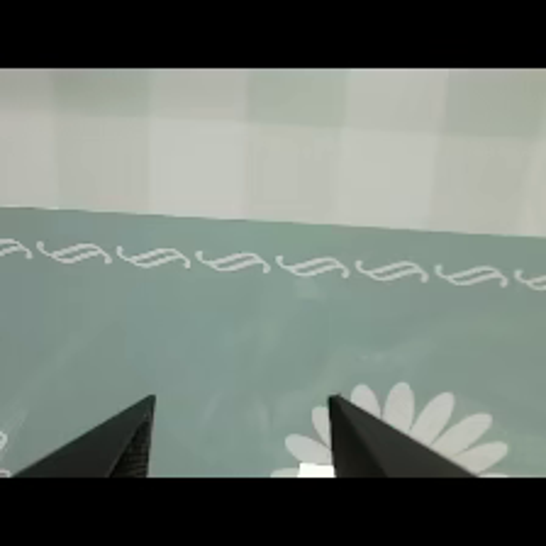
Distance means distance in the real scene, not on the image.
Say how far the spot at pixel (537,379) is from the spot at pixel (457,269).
2.7 inches.
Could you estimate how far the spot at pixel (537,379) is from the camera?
10.5 inches.
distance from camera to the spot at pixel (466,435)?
10.9 inches.
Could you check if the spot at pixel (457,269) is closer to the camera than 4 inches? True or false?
False.
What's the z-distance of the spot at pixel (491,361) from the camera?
10.4 inches.
